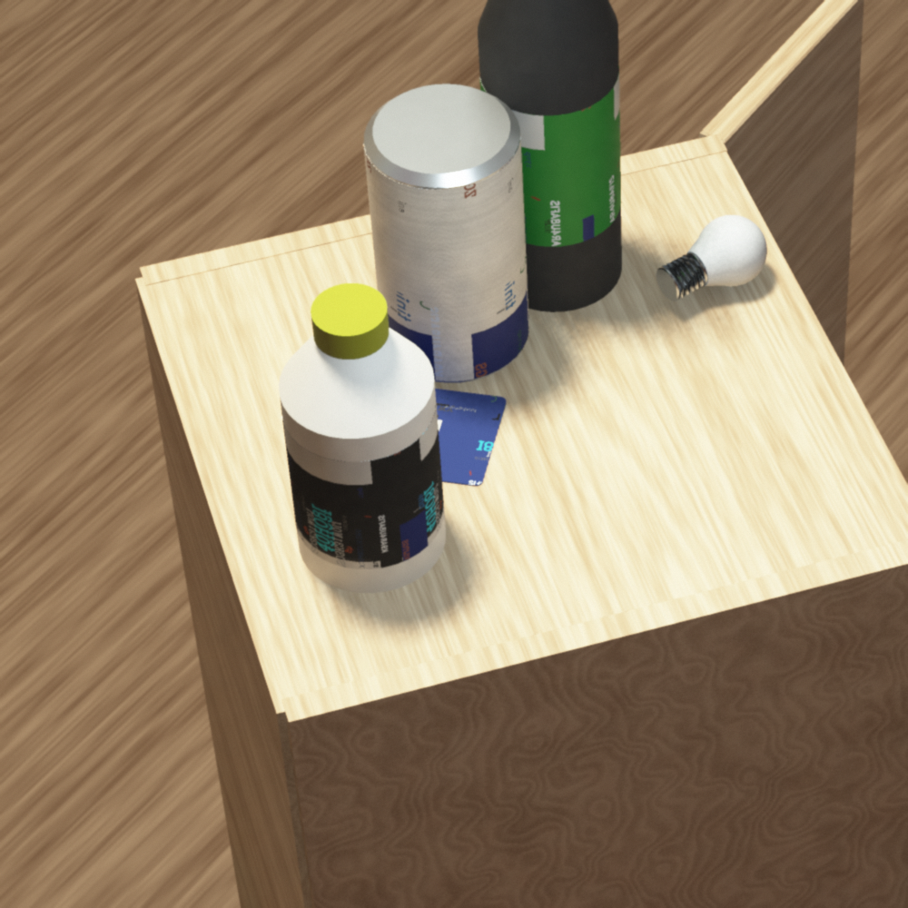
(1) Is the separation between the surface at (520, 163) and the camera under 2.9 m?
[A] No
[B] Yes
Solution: [B]
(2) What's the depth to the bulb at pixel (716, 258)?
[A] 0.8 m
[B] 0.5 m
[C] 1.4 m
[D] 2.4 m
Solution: [C]
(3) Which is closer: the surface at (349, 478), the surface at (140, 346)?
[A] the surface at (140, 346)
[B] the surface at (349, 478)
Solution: [B]
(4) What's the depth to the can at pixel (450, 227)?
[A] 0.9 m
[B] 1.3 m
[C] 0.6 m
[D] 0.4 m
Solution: [B]
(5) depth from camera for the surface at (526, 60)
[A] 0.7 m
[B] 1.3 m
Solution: [B]
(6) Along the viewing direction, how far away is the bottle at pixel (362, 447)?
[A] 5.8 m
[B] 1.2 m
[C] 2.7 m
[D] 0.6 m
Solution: [B]
